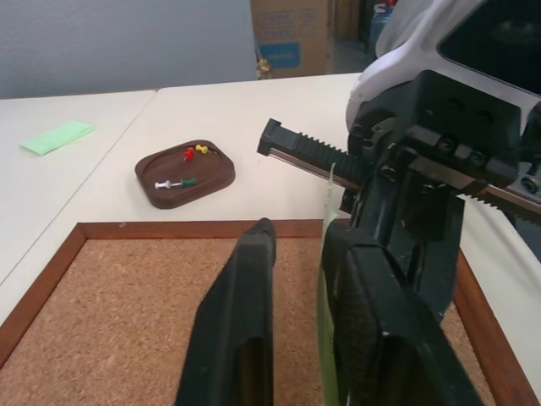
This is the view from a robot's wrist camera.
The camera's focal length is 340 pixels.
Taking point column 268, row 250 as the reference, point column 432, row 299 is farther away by 2.4 centimetres.
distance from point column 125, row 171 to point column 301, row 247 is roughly 23.1 centimetres
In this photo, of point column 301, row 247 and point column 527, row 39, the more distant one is point column 301, row 247.
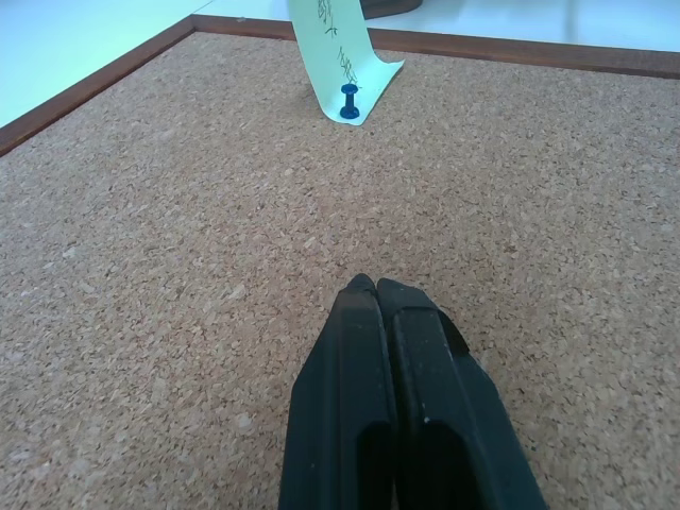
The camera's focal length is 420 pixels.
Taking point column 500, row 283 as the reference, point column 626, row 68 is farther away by 5.8 centimetres.
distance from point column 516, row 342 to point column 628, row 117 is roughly 10.7 centimetres
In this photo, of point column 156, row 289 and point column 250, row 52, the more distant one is point column 250, row 52.
